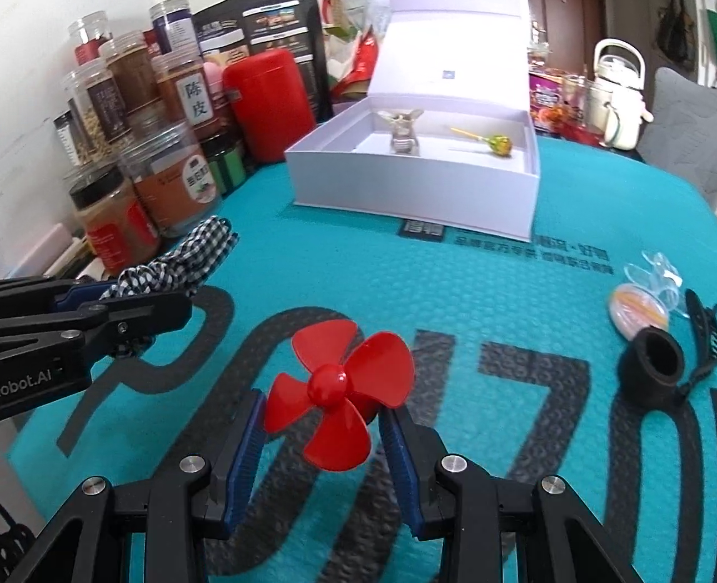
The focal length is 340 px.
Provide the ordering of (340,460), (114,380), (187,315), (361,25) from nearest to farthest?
(340,460) < (187,315) < (114,380) < (361,25)

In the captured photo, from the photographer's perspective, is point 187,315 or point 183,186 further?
point 183,186

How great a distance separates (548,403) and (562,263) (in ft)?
0.402

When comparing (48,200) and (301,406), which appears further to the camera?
(48,200)

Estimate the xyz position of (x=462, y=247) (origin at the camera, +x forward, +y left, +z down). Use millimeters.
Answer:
(253, -80, -34)

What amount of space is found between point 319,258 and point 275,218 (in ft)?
0.286

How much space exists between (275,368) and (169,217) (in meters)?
0.222

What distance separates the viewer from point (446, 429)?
0.152 meters

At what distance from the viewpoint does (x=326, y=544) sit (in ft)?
0.384

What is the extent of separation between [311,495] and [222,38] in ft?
1.871

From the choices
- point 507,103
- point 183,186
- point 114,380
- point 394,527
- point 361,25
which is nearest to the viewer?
point 394,527

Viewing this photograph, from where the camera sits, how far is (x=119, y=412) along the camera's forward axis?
0.557ft

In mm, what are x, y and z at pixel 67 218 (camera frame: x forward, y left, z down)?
(326, 382, -105)

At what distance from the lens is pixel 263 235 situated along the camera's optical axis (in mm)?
295

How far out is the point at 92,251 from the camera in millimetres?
335

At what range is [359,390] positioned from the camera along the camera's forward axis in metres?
0.101

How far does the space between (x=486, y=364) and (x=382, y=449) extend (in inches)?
2.90

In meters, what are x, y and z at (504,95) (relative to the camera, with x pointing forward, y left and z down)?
(0.362, -0.194, -0.253)

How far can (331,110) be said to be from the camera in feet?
1.656

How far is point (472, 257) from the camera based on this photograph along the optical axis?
243mm

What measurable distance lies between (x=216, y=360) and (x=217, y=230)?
0.084 metres

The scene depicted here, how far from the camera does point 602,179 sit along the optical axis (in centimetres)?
32.0

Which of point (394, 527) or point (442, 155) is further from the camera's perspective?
point (442, 155)
